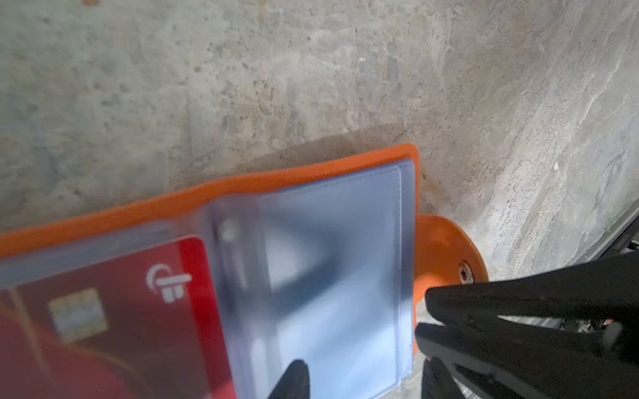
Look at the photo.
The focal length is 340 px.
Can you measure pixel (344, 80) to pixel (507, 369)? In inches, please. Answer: 3.8 inches
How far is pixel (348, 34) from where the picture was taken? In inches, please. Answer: 4.4 inches
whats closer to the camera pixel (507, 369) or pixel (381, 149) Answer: pixel (507, 369)
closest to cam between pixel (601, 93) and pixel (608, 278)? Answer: pixel (608, 278)
